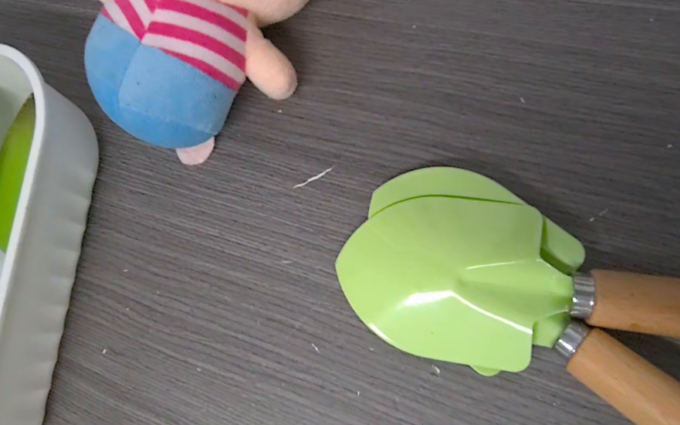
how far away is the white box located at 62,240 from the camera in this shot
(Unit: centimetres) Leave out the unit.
29.1
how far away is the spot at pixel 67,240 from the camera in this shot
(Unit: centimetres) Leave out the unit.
29.5
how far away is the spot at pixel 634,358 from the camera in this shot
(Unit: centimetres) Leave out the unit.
22.0
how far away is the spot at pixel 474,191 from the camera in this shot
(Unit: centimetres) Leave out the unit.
25.8
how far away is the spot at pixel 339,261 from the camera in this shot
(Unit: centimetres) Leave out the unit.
27.2
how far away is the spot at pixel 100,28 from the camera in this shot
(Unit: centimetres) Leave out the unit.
26.0
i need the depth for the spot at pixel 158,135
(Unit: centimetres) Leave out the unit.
26.7
